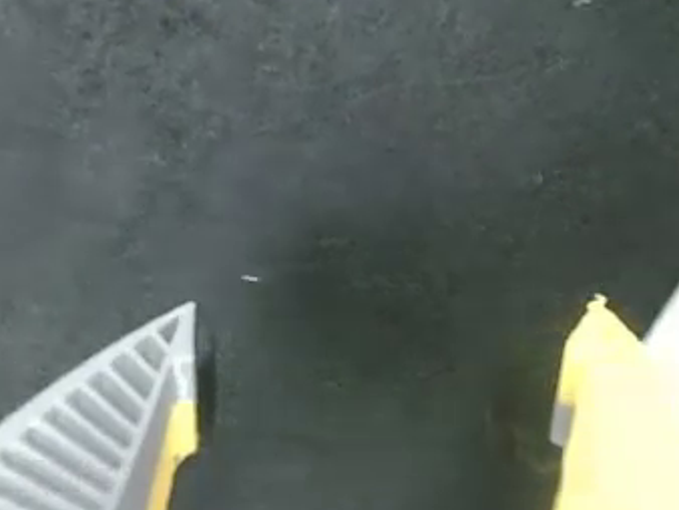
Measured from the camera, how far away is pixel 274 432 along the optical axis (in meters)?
0.159

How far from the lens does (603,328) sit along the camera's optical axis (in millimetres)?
127

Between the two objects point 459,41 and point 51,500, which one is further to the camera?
point 459,41

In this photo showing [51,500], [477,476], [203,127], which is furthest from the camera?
[477,476]

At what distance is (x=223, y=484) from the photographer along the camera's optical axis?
0.523 feet

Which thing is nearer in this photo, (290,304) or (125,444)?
(125,444)

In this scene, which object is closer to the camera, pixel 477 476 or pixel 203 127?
pixel 203 127

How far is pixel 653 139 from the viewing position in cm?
15.7

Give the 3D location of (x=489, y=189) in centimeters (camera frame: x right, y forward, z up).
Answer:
(2.5, 15.4, 1.1)

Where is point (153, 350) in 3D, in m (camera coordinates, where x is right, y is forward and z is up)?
(-0.024, 0.120, -0.013)

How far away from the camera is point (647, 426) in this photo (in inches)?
4.21

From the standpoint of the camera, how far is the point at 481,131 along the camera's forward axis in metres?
0.151

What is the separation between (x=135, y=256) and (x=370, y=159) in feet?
0.136

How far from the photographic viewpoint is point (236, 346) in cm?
15.4

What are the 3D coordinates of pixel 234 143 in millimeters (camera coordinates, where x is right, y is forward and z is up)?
(-17, 145, 18)

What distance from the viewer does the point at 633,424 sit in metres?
0.107

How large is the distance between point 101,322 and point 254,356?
0.086 feet

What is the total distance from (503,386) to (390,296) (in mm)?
26

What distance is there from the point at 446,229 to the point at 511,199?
1.2 centimetres

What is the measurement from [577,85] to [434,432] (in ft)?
0.209

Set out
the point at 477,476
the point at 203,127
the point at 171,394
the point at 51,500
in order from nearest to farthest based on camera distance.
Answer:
the point at 51,500 < the point at 171,394 < the point at 203,127 < the point at 477,476

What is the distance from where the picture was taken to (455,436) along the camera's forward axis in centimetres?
16.5

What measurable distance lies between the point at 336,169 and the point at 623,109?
0.048 m
